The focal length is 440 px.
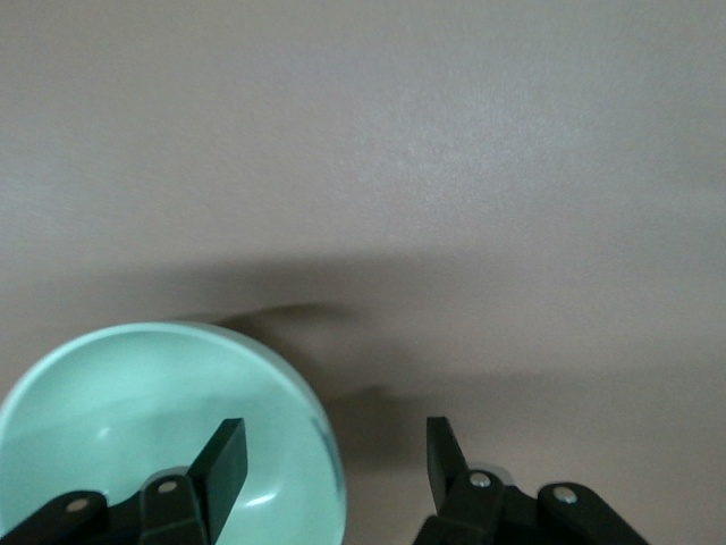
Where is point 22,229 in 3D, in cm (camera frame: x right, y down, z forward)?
(-15.6, -2.0, 19.8)

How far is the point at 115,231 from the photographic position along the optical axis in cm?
19.6

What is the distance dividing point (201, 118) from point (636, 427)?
0.784 feet

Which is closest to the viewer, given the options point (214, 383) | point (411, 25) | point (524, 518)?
point (524, 518)

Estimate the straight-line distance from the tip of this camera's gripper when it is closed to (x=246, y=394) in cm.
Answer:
5.6

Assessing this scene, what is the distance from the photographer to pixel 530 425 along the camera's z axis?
7.95 inches

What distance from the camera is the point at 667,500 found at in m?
0.205

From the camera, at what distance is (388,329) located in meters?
0.198

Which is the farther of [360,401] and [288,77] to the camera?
[360,401]

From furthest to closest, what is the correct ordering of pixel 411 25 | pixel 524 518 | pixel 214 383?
pixel 214 383, pixel 411 25, pixel 524 518

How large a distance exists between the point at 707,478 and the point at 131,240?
11.27 inches

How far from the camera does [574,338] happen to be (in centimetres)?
19.5

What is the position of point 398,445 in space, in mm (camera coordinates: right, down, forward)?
(15, 81, 207)

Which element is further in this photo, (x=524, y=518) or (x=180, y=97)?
(x=180, y=97)

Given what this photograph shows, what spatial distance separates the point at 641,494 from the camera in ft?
0.672

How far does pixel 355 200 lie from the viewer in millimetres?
190

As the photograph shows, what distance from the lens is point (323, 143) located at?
0.187 metres

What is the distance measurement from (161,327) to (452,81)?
0.496ft

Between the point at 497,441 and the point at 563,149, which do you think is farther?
the point at 497,441

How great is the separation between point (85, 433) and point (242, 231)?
11.6cm

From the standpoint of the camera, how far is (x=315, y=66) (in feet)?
0.598

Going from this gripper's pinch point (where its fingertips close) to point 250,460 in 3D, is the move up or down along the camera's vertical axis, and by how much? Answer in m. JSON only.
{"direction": "down", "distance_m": 0.028}

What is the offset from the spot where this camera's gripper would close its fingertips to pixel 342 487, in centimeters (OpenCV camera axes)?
(0.1, 2.8, 1.5)

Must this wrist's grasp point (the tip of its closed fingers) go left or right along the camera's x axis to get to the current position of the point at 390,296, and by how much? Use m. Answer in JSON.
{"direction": "right", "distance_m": 0.022}

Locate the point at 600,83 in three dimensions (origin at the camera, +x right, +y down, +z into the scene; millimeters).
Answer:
(96, -78, 179)

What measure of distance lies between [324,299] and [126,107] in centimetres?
11.9

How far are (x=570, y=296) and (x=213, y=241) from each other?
159 mm
